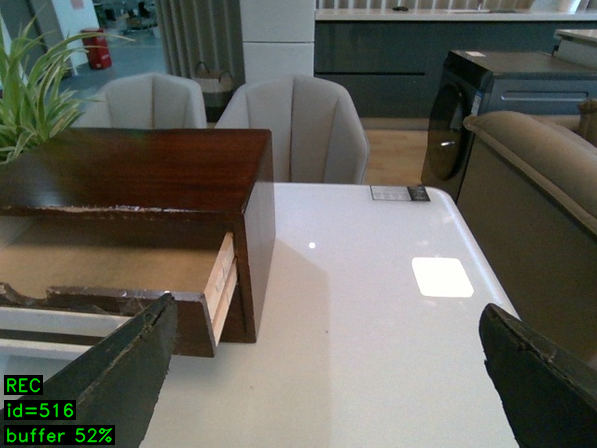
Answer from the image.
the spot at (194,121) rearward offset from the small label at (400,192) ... 23.1cm
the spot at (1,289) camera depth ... 32.3cm
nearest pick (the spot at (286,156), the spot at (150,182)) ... the spot at (150,182)
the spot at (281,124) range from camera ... 113.5cm
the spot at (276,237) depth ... 73.1cm
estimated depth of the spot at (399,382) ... 47.1cm
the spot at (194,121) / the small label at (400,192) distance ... 64.6cm
